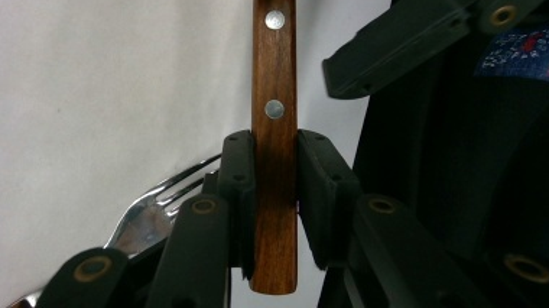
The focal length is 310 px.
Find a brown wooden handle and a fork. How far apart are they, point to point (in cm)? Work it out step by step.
Brown wooden handle: pixel (275, 130), depth ~ 8.9 cm
Fork: pixel (143, 229), depth ~ 13.9 cm
Difference in the image plane ~ 6.9 cm
Depth difference = 13.9 - 8.9 = 5.0 cm
Straight-line distance = sqrt(difference in the image plane**2 + depth difference**2) = sqrt(6.9**2 + 5.0**2) = 8.5 cm
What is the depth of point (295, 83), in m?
0.088
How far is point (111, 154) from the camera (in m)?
0.141
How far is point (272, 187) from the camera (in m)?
0.090
